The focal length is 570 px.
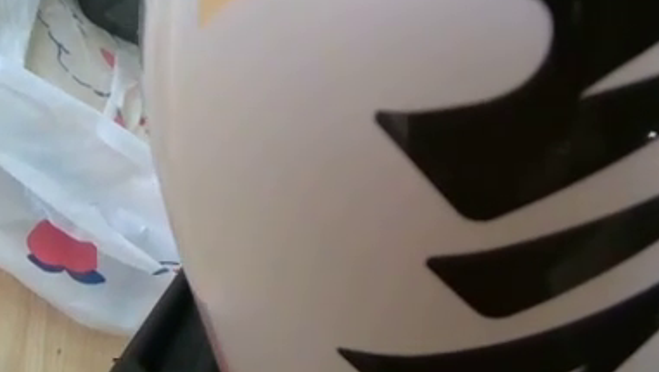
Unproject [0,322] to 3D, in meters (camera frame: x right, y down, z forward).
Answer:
(-0.108, 0.045, 0.194)

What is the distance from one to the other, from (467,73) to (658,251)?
27mm

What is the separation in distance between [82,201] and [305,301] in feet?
0.56

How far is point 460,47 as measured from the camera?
0.151 feet

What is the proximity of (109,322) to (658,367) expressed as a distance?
0.658 feet

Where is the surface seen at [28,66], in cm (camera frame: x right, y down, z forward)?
(-13.2, -5.2, 26.6)

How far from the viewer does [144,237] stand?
0.22 m

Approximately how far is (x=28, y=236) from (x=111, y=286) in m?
0.03

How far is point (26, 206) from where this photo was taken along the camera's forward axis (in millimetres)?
200

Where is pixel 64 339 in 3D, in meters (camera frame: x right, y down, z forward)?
(-0.097, 0.057, 0.213)

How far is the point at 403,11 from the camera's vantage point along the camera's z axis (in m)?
0.05

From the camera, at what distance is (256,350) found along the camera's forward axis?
66 mm

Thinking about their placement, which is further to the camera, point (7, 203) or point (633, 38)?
point (7, 203)

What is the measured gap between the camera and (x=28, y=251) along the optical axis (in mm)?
201

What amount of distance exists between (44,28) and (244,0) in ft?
0.91

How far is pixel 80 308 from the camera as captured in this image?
0.21 metres

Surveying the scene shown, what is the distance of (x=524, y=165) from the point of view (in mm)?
49

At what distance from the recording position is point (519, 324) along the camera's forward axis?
0.06m

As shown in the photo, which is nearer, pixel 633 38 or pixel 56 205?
pixel 633 38

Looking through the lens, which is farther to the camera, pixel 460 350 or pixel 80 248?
pixel 80 248

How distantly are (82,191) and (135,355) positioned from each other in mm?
139
